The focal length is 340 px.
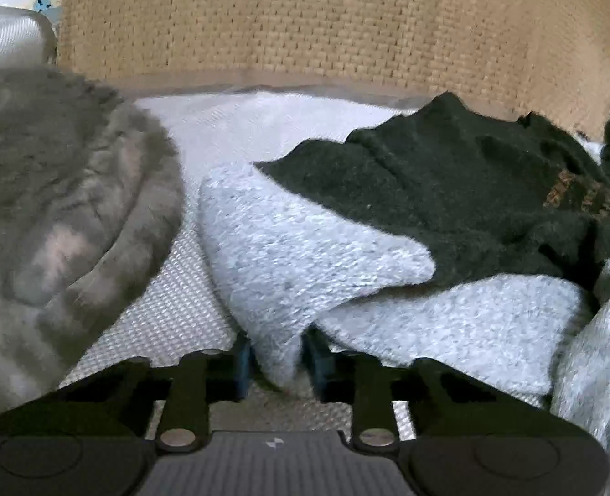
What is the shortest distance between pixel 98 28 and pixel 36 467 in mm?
451

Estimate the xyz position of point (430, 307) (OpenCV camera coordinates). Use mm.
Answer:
(71, 33, 179)

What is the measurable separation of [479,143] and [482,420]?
0.358 m

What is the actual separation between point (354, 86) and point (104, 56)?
325mm

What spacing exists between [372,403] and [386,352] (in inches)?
3.19

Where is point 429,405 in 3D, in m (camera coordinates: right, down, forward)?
(0.033, 0.041, 0.077)

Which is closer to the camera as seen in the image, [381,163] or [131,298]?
[131,298]

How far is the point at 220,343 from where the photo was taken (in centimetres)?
16.3

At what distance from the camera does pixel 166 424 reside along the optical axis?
0.065 metres

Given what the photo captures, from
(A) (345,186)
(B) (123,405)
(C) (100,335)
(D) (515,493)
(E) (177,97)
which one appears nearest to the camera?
(D) (515,493)

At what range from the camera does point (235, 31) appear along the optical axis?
0.340 metres

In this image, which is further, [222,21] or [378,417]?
[222,21]

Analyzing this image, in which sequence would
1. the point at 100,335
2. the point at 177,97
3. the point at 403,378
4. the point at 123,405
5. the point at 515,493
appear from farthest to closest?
the point at 177,97 > the point at 100,335 > the point at 403,378 > the point at 123,405 > the point at 515,493

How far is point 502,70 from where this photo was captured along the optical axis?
0.418m

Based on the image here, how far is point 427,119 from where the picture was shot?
0.370m

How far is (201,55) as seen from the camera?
1.141 ft

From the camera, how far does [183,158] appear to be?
0.920ft

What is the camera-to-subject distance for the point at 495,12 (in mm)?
366

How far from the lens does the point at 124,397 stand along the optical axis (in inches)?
2.81

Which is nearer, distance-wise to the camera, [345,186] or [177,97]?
[345,186]

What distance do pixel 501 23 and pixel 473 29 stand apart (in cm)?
6.6

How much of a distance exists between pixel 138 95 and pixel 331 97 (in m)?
0.245

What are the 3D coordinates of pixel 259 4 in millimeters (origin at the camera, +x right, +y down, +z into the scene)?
(-51, -297, 329)
